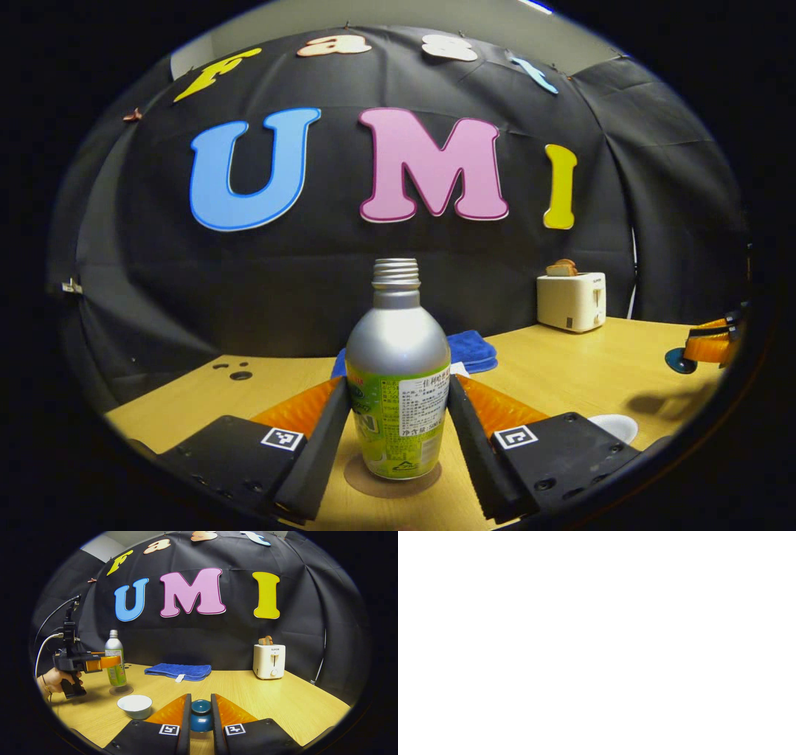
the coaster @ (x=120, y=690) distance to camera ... 329 mm.
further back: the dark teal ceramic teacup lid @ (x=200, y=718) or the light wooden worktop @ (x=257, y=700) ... The light wooden worktop.
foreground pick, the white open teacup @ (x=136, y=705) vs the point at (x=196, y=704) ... The point at (x=196, y=704).
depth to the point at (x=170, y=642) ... 686 mm.
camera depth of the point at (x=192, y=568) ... 558 mm.
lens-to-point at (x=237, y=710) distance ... 91 mm.
